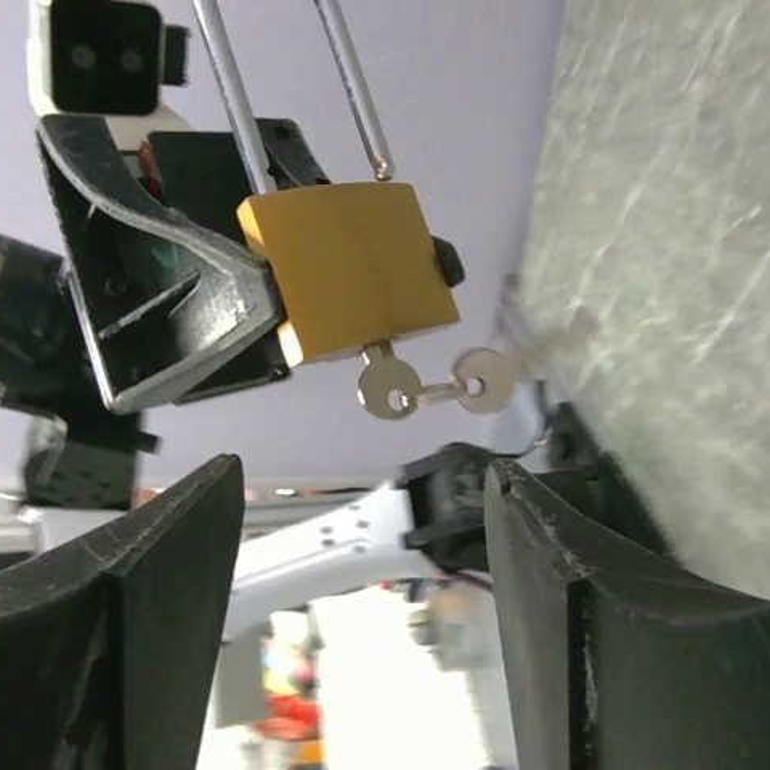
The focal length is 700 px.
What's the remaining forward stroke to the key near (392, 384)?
1.5 inches
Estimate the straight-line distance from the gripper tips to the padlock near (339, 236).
2.7 inches
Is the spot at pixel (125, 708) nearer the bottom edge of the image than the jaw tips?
yes
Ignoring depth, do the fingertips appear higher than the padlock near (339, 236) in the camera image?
no
